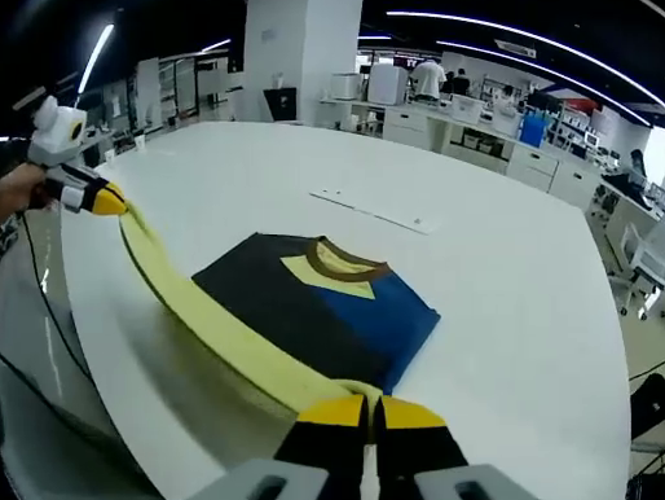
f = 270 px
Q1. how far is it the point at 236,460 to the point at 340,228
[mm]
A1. 413

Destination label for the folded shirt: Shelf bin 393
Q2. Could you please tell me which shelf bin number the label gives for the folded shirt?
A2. The label gives shelf bin 393 for the folded shirt.

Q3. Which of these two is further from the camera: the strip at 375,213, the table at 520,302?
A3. strip

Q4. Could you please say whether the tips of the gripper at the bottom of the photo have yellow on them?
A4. Yes, they do.

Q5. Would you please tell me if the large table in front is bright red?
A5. No, the large table in front is white.

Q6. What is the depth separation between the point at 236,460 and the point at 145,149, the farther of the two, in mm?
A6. 1041

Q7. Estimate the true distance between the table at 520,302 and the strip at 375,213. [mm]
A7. 334

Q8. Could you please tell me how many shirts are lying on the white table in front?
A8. There is one shirt lying on the table.

